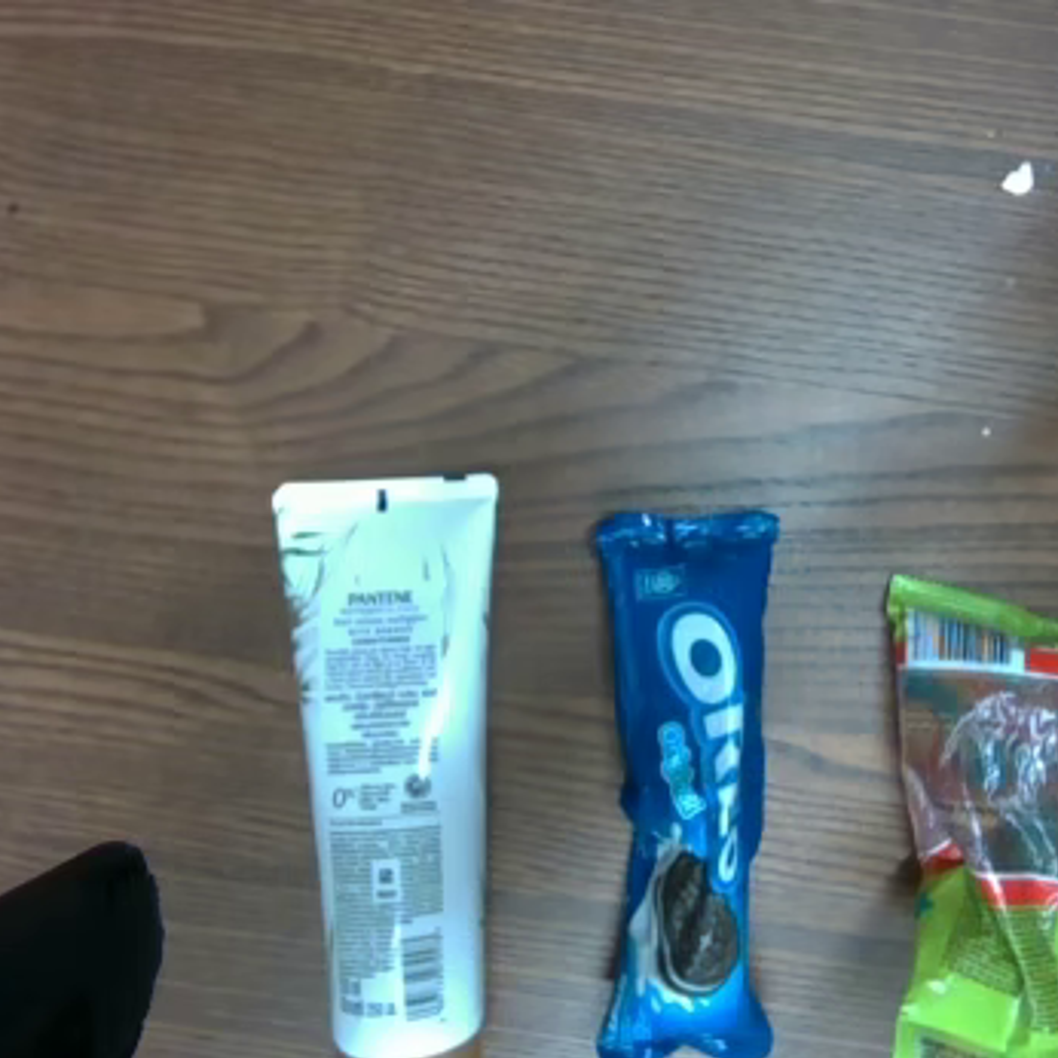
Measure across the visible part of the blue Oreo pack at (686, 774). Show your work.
Actual span ≈ 17.4 cm
Edges: (686, 518), (686, 1041)
Apparent span = 1041 - 518 = 523 px
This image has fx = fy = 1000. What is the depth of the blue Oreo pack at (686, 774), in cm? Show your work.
Distance = focal length · actual span / apparent span = 1000 · 17.4 / 523 = 33.3 cm
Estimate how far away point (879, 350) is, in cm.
35.3
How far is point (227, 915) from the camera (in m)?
0.36
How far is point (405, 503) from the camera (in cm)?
34.2
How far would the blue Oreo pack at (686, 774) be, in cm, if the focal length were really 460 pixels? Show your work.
Distance = focal length · actual span / apparent span = 460 · 17.4 / 523 = 15.3 cm
